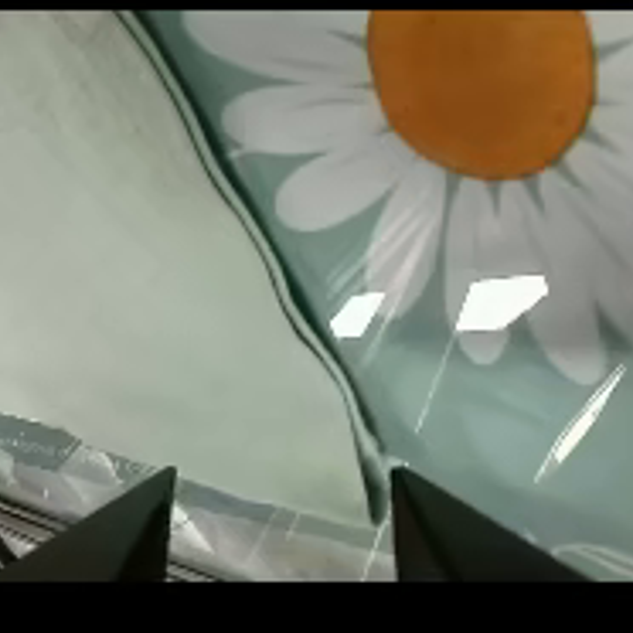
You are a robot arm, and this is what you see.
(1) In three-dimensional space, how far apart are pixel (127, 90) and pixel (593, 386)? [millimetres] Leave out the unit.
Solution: 118
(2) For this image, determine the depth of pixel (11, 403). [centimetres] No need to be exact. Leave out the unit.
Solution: 35
